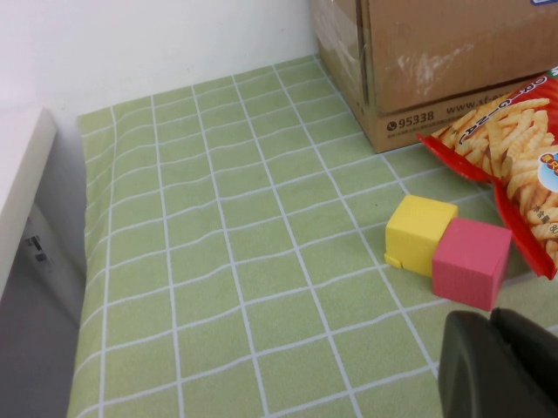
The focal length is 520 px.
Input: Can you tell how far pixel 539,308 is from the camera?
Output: Pixel 539,308 sits 31.3 cm from the camera.
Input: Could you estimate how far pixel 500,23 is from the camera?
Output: The scene depth at pixel 500,23 is 38.7 cm.
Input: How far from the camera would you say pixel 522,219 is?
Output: Pixel 522,219 sits 32.2 cm from the camera.
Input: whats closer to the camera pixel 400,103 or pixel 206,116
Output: Looking at pixel 400,103 and pixel 206,116, the camera sits closer to pixel 400,103.
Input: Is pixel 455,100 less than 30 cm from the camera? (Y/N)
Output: N
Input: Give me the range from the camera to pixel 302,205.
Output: The camera is separated from pixel 302,205 by 42.4 cm.
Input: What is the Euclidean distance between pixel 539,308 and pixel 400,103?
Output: The distance from pixel 539,308 to pixel 400,103 is 18.8 cm.
